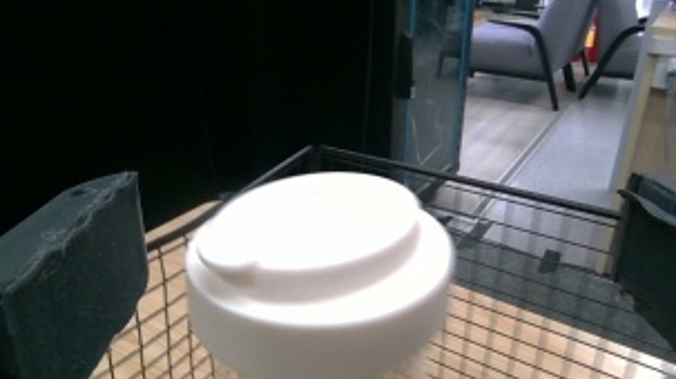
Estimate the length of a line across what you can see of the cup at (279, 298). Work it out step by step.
Physical span ≈ 7.4 cm
Edge pixels: (188, 298), (447, 298)
Span in the image = 447 - 188 = 259 px
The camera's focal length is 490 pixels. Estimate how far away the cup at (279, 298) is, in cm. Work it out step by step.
Depth = focal length · physical span / span in the image = 490 · 7.4 / 259 = 14.0 cm
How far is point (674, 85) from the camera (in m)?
1.20
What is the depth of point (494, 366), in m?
0.34
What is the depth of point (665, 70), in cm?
119.5
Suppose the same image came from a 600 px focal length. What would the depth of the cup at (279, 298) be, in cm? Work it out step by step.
Depth = focal length · physical span / span in the image = 600 · 7.4 / 259 = 17.1 cm
